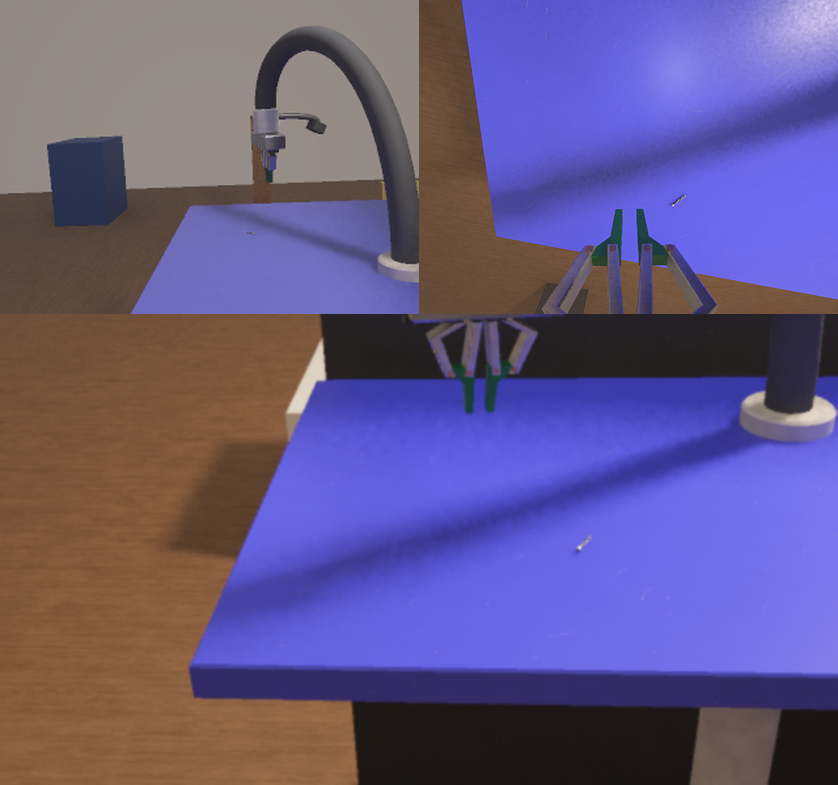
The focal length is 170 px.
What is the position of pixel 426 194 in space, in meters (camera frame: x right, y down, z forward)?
(-1.481, 0.277, 1.283)

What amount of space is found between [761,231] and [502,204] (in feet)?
1.39

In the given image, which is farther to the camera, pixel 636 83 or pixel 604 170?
pixel 604 170

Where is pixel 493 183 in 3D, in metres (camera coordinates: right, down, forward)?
(-0.200, 0.039, 0.259)

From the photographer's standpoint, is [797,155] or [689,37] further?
[797,155]

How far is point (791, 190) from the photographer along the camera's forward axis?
0.25 meters

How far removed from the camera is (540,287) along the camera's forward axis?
183.2 centimetres

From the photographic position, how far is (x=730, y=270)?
0.34 metres

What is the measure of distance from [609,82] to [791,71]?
0.19 m

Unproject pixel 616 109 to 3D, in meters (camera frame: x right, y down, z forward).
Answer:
(-0.015, -0.056, 0.202)

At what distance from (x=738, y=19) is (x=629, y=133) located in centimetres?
15.2

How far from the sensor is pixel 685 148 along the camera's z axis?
22.2 cm

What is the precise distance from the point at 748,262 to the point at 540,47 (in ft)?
1.53

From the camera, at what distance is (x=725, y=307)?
1.91 meters

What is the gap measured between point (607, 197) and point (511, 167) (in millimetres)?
142

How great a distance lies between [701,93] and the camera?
0.626ft

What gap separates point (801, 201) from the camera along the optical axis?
0.838ft

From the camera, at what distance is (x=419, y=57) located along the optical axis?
2.831ft

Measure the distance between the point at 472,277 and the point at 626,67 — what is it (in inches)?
102.31

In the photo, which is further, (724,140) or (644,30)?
(724,140)

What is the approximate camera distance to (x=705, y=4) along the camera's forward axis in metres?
0.16
